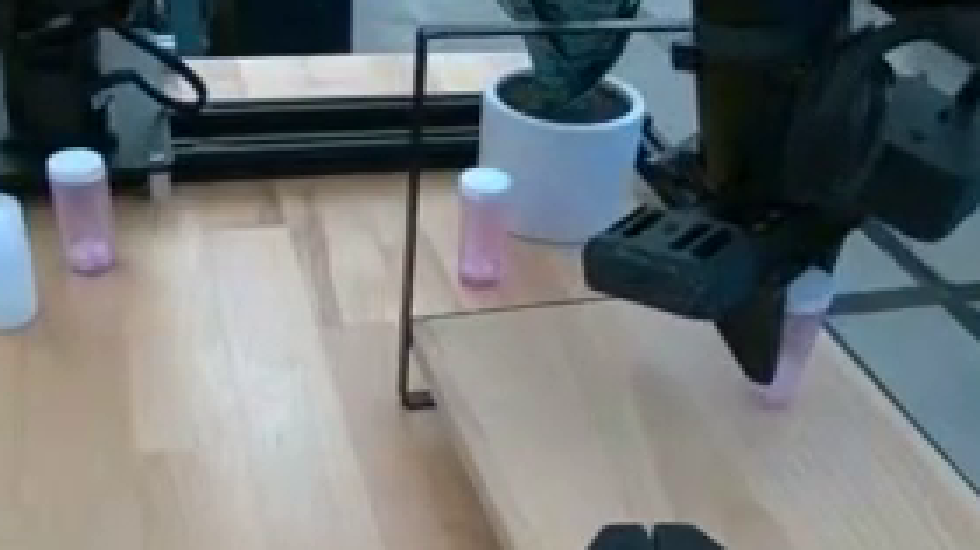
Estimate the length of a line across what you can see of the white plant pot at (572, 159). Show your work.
Actual span ≈ 9.0 cm
Edges: (479, 155), (630, 165)
Apparent span = √((630 − 479)² + (165 − 155)²) = 151 px
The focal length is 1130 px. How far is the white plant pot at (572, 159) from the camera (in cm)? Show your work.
Depth = focal length × actual span ÷ apparent span = 1130 × 9.0 ÷ 151 = 67.4 cm
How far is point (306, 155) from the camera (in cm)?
72.3
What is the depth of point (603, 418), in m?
0.482
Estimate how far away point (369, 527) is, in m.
0.479
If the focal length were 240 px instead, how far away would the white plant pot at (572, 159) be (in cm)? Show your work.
Depth = focal length × actual span ÷ apparent span = 240 × 9.0 ÷ 151 = 14.3 cm
